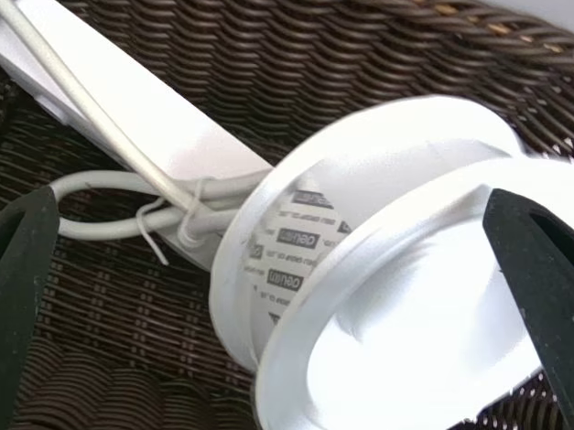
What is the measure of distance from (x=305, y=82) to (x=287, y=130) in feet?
0.112

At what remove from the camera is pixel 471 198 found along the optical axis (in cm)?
12.5

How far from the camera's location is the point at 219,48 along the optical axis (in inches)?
9.91

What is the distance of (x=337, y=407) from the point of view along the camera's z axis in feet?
0.508

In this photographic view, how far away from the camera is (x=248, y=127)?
29.5cm

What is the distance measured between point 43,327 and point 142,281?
0.047m

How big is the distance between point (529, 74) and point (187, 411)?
0.180 meters

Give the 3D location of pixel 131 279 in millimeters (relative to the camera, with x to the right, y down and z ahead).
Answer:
(-70, 29, 257)

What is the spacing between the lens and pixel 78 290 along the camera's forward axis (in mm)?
250

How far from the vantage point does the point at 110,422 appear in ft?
0.616

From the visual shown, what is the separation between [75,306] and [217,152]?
3.91 inches

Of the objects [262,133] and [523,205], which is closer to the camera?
[523,205]

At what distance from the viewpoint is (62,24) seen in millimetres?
209

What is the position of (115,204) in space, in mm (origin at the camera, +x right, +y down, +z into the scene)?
(-79, -5, 265)

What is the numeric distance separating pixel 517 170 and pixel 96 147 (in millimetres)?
195

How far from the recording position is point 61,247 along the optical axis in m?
0.253

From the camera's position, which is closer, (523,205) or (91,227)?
(523,205)

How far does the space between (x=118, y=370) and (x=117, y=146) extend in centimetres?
9.8

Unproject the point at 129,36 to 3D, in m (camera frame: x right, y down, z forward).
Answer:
(-0.071, -0.080, 0.258)

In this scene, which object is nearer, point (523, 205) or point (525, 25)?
point (523, 205)

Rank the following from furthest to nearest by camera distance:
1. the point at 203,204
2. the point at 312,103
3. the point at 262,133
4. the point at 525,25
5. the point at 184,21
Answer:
the point at 262,133 → the point at 312,103 → the point at 184,21 → the point at 525,25 → the point at 203,204

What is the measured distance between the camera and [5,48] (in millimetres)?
211

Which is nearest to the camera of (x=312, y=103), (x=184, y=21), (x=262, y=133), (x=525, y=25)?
(x=525, y=25)
